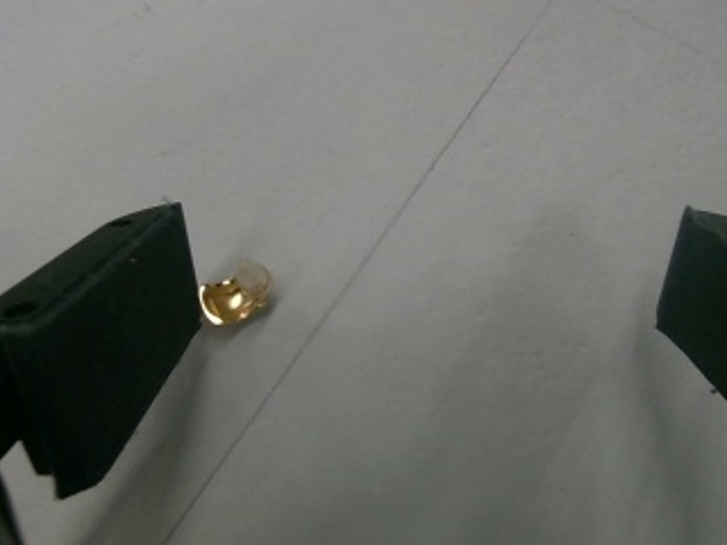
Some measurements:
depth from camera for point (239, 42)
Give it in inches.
5.3 inches
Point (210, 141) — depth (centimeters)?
12.2 centimeters
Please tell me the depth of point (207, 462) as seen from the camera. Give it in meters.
0.097 meters
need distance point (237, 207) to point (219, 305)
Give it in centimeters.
2.5 centimeters
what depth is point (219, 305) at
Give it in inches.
4.1 inches
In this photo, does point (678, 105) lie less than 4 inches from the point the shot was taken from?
No
